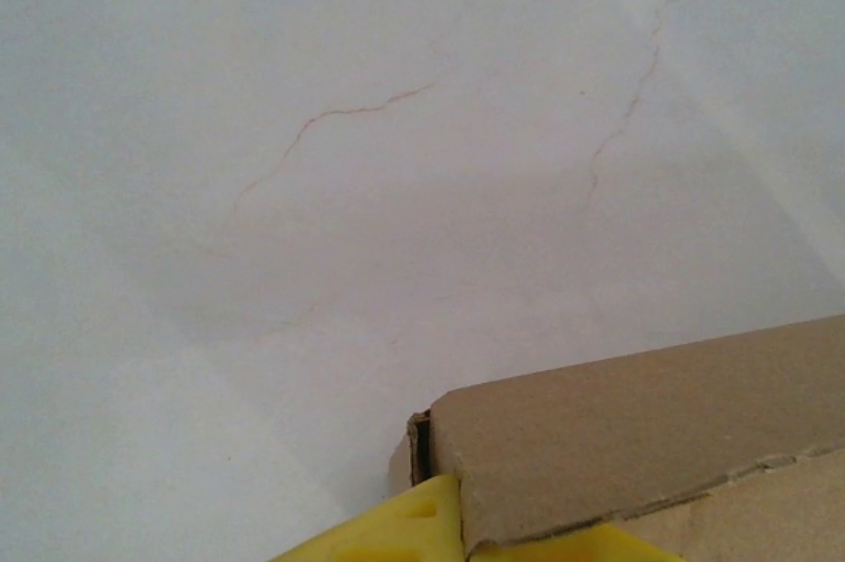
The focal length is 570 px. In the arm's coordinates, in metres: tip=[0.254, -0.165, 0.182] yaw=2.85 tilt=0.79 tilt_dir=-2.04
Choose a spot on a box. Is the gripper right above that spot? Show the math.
Box: pixel (756, 452)
Spot straight below the gripper: (404, 499)
Offset right in the image ≈ 0.037 m
Offset up in the image ≈ 0.008 m
Image right, in the arm's axes = (cos(yaw), sin(yaw)) = (cos(2.85), sin(2.85)) = (-0.958, 0.287)
Image up, in the arm's axes = (-sin(yaw), cos(yaw)) = (-0.287, -0.958)
Move = offset right · image right + offset up · image up = 0.037 · (-0.958, 0.287) + 0.008 · (-0.287, -0.958) = (-0.038, 0.003) m
Target = tip + move = (0.254, -0.165) + (-0.038, 0.003) = (0.216, -0.162) m
Length of the move = √((-0.038)² + 0.003²) = 0.038 m
Lined up (within 0.02 m)? 0.038 ≥ 0.02, so no
